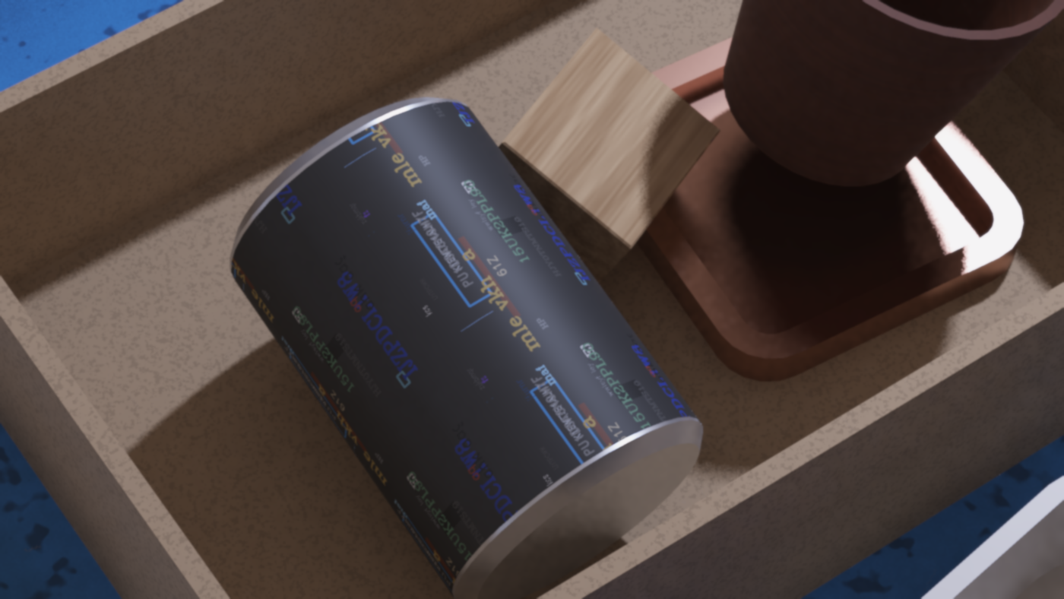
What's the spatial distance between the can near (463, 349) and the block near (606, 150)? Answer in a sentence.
The distance is about 0.099 m.
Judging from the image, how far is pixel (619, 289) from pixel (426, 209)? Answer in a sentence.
It comes to 0.106 m.
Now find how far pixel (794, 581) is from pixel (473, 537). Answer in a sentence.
My estimate is 0.094 m.
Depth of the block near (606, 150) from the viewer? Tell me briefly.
Estimated at 0.799 m.
